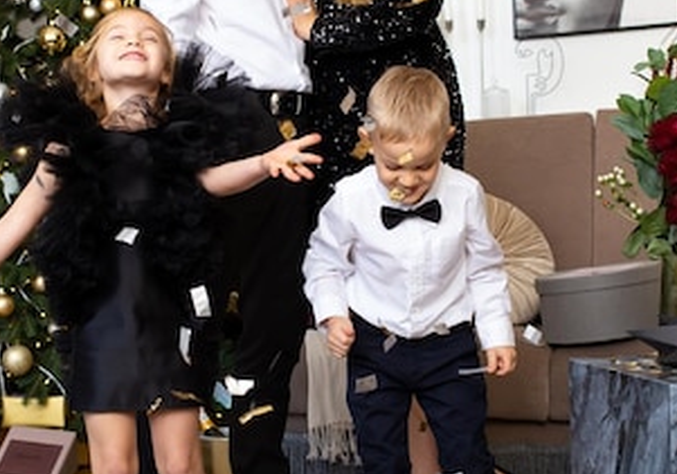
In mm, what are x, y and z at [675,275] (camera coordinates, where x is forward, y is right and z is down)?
(2721, 598, 67)

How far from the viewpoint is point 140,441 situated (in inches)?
116

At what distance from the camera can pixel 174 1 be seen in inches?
118

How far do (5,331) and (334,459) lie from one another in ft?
3.72

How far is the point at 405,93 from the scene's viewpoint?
2.66 meters

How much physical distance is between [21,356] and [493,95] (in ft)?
5.41

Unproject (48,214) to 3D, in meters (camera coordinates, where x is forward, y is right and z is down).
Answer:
(2.59, -0.50, -0.04)

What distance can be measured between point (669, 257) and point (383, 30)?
0.71 meters

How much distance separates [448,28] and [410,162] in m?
2.34

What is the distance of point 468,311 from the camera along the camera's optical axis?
276 cm

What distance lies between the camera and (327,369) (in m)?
3.59

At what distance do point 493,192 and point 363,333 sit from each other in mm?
1604

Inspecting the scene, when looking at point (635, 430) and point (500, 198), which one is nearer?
point (635, 430)

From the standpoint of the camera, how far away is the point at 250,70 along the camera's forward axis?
9.99ft

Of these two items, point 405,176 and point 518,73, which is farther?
point 518,73

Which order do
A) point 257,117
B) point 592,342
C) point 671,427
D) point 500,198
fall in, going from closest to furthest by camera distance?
point 671,427 < point 257,117 < point 592,342 < point 500,198

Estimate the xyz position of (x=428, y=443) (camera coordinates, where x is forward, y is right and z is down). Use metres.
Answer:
(3.09, 0.18, 0.42)

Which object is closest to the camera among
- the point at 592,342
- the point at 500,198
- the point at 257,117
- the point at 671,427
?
the point at 671,427

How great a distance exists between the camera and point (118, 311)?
2590 millimetres

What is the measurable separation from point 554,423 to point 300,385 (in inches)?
26.0

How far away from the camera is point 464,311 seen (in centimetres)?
275

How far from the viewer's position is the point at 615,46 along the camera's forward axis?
4.69m

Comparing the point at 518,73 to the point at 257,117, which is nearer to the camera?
the point at 257,117
